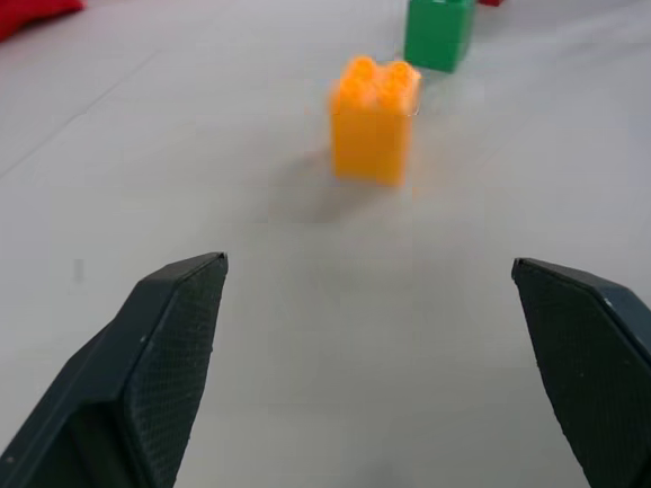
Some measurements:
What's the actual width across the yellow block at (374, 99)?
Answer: Approx. 3.2 cm.
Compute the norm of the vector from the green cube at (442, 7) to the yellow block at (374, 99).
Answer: Approx. 10.0 cm.
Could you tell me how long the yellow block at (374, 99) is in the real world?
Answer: Approx. 4.7 cm.
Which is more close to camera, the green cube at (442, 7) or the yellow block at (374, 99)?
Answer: The yellow block.
